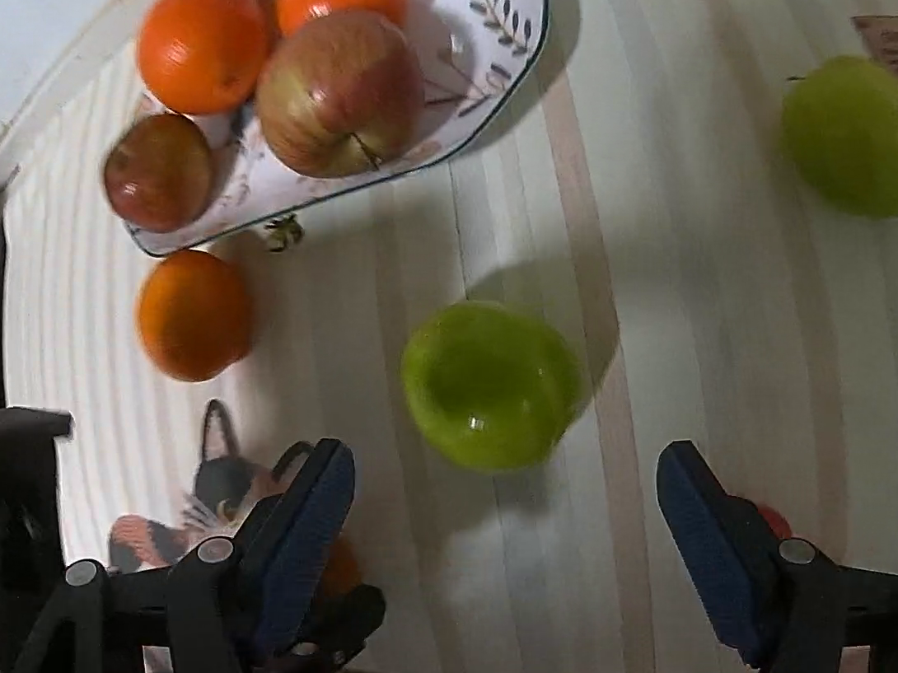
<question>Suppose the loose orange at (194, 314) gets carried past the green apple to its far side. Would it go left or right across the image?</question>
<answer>Right</answer>
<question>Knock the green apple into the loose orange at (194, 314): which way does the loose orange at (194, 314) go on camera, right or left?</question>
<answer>Left</answer>
